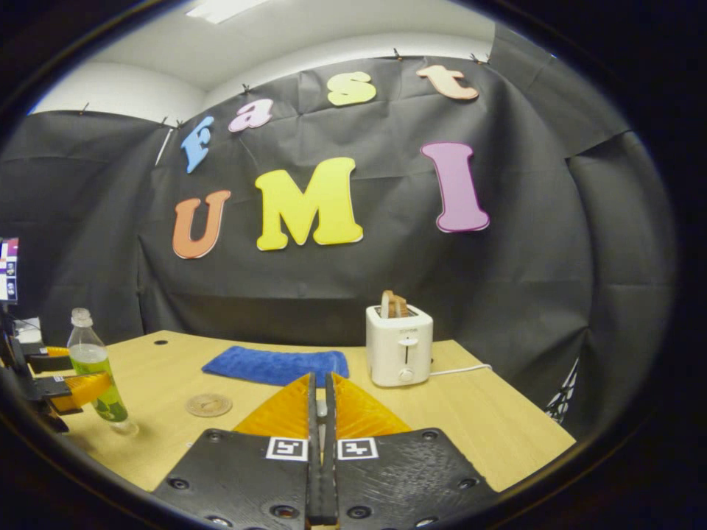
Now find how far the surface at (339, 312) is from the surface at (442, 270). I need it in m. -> 0.319 metres
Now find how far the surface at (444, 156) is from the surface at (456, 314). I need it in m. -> 0.514 metres
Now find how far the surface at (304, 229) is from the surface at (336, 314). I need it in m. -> 0.305 metres
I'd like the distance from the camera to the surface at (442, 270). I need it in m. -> 0.616 metres
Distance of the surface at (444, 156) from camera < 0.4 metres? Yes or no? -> no
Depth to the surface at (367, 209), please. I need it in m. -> 0.663 metres
